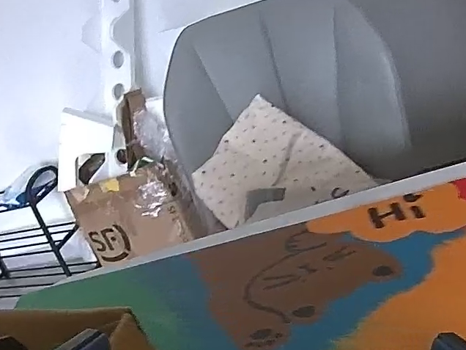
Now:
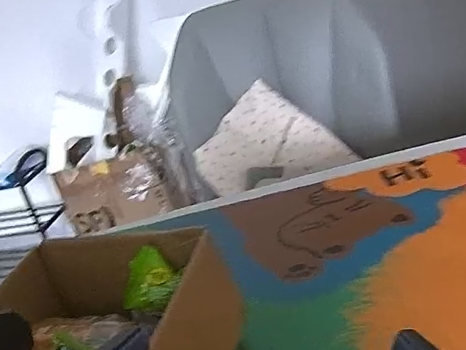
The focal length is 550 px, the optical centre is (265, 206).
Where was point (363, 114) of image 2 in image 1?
[372, 128]
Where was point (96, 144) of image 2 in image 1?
[108, 160]
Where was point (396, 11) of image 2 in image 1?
[413, 11]
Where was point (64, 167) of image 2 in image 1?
[75, 185]
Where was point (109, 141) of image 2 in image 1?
[120, 157]
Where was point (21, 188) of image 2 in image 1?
[32, 207]
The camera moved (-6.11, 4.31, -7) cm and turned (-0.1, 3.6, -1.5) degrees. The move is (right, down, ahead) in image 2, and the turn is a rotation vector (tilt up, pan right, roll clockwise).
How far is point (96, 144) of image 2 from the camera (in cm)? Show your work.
Same point in image 1: (108, 160)
Lens distortion: too large to triangulate
Depth by eye ~ 197.6 cm
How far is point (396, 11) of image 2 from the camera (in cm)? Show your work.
Same point in image 1: (413, 11)
Lens distortion: too large to triangulate
Depth by eye ~ 193.3 cm
